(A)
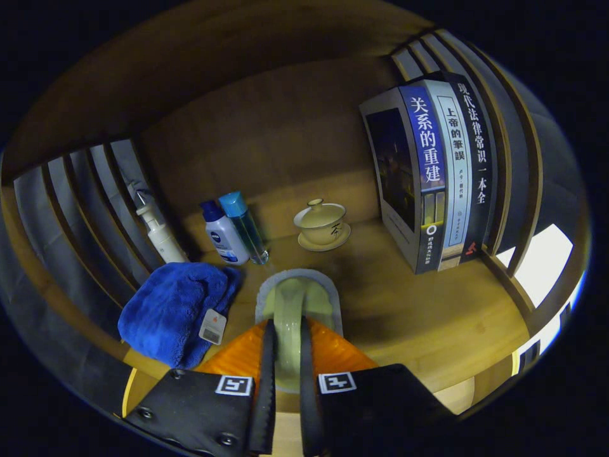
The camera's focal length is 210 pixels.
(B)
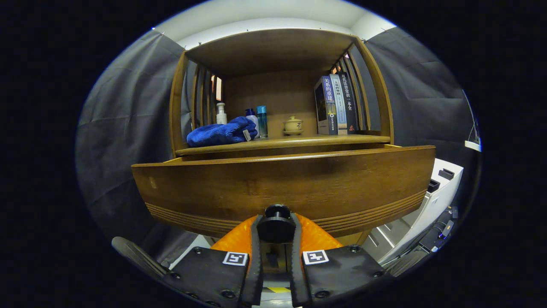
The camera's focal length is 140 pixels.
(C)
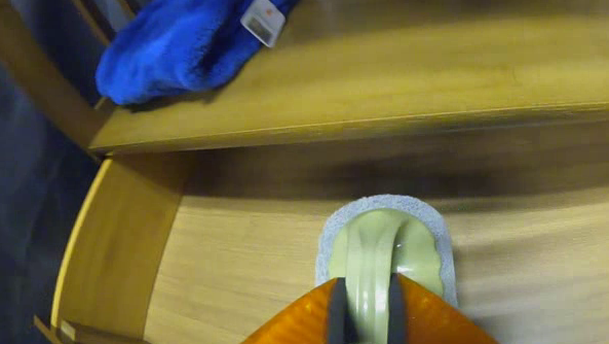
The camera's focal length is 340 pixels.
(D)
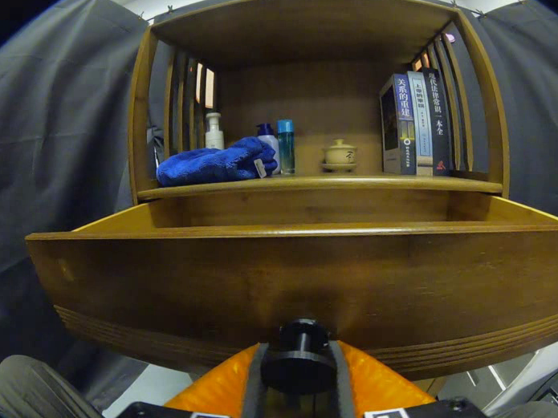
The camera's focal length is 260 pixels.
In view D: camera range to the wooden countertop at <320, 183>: 34 centimeters.
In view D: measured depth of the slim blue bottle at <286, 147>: 63 centimeters.
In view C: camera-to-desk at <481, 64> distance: 15 centimeters.
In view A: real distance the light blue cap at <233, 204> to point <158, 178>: 26 centimeters.
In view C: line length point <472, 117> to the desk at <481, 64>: 4 centimeters.
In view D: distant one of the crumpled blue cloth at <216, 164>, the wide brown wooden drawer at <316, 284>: The crumpled blue cloth.
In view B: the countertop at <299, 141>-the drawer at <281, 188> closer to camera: The drawer.
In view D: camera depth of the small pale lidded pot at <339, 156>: 60 centimeters.
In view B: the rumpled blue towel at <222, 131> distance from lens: 33 centimeters.
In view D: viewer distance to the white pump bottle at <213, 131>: 64 centimeters.
